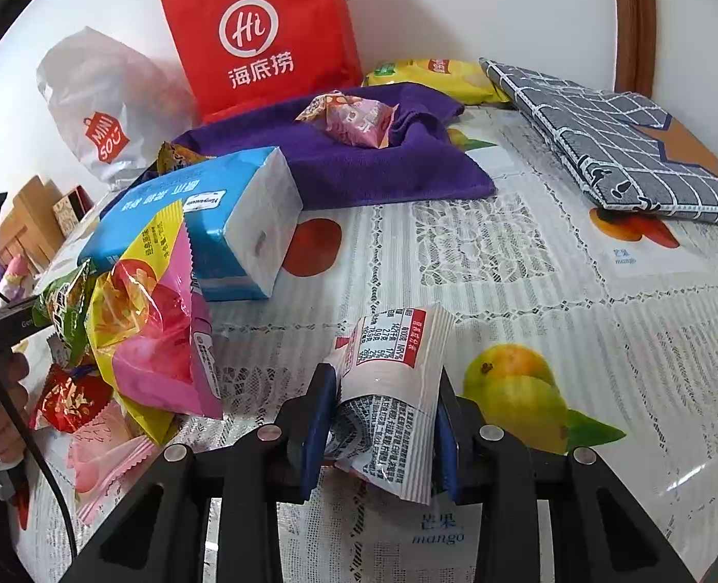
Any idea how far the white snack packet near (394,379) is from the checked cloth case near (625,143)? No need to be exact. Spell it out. Thirty-one centimetres.
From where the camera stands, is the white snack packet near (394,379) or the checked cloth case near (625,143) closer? The white snack packet.
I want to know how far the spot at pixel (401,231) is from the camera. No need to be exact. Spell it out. Nineteen centimetres.
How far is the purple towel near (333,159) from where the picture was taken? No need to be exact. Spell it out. Nineteen centimetres.
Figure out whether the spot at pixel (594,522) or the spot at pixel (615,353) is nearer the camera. The spot at pixel (594,522).
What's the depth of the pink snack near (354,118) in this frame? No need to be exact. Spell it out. Twenty-four centimetres.
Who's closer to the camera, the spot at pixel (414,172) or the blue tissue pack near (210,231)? The blue tissue pack near (210,231).
